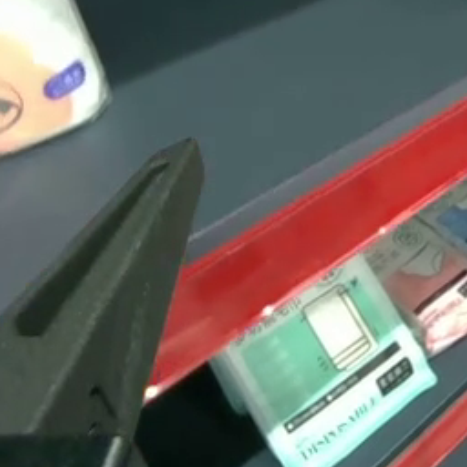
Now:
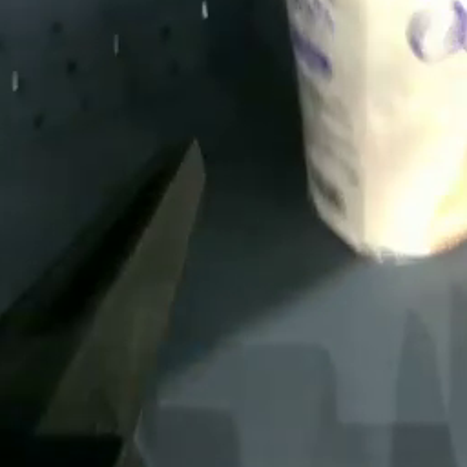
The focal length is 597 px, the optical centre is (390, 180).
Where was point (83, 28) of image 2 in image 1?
out of view
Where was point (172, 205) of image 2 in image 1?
on the gripper
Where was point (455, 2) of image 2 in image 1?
out of view
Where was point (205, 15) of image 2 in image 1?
out of view
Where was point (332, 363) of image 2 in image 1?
out of view
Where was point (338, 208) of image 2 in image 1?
out of view
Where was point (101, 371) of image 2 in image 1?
on the gripper
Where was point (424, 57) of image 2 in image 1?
out of view
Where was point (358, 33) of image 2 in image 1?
out of view
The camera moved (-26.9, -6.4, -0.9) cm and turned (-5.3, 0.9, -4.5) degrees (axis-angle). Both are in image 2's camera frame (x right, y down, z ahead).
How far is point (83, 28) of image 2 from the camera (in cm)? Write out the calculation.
Same point in image 1: out of view, so can't triangulate
Estimated depth ~ 30.1 cm
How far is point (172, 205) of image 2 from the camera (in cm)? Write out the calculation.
Same point in image 1: it moves with the camera, so can't triangulate
Estimated depth ~ 10.6 cm
